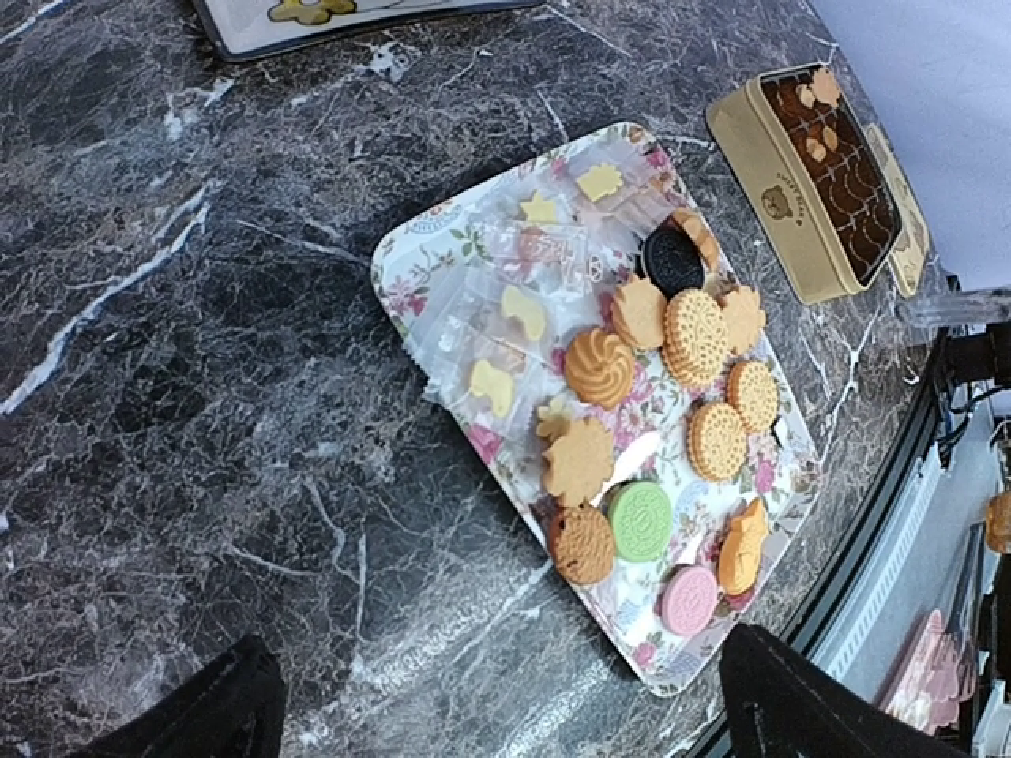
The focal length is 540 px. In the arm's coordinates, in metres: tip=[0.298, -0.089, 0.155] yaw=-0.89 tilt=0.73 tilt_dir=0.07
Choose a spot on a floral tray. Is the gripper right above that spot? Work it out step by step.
Floral tray: at (439, 240)
Going straight down, the gripper lands at: (352, 557)
Offset right in the image ≈ 0.035 m
Offset up in the image ≈ 0.142 m
Image right, in the arm's axes = (cos(yaw), sin(yaw)) = (cos(-0.89), sin(-0.89)) = (0.629, -0.777)
Image up, in the arm's axes = (-sin(yaw), cos(yaw)) = (0.777, 0.629)
Move = offset right × image right + offset up × image up = 0.035 × (0.629, -0.777) + 0.142 × (0.777, 0.629) = (0.132, 0.062) m
Target = tip + move = (0.298, -0.089) + (0.132, 0.062) = (0.430, -0.027) m
Length of the move = √(0.132² + 0.062²) = 0.146 m
Lined up (within 0.02 m)? 0.146 ≥ 0.02, so no
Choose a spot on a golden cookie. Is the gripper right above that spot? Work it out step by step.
Golden cookie: at (597, 356)
Going straight down, the gripper lands at: (352, 557)
Offset right in the image ≈ 0.116 m
Offset up in the image ≈ 0.093 m
Image right, in the arm's axes = (cos(yaw), sin(yaw)) = (cos(-0.89), sin(-0.89)) = (0.629, -0.777)
Image up, in the arm's axes = (-sin(yaw), cos(yaw)) = (0.777, 0.629)
Move = offset right × image right + offset up × image up = 0.116 × (0.629, -0.777) + 0.093 × (0.777, 0.629) = (0.145, -0.032) m
Target = tip + move = (0.298, -0.089) + (0.145, -0.032) = (0.443, -0.121) m
Length of the move = √(0.145² + (-0.032)²) = 0.148 m
Lined up (within 0.02 m)? 0.148 ≥ 0.02, so no
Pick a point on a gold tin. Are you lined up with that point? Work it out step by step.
Gold tin: at (763, 141)
Going straight down, the gripper lands at: (352, 557)
Offset right in the image ≈ 0.268 m
Offset up in the image ≈ 0.262 m
Image right, in the arm's axes = (cos(yaw), sin(yaw)) = (cos(-0.89), sin(-0.89)) = (0.629, -0.777)
Image up, in the arm's axes = (-sin(yaw), cos(yaw)) = (0.777, 0.629)
Move = offset right × image right + offset up × image up = 0.268 × (0.629, -0.777) + 0.262 × (0.777, 0.629) = (0.372, -0.043) m
Target = tip + move = (0.298, -0.089) + (0.372, -0.043) = (0.670, -0.132) m
Length of the move = √(0.372² + (-0.043)²) = 0.374 m
Lined up (within 0.02 m)? 0.374 ≥ 0.02, so no
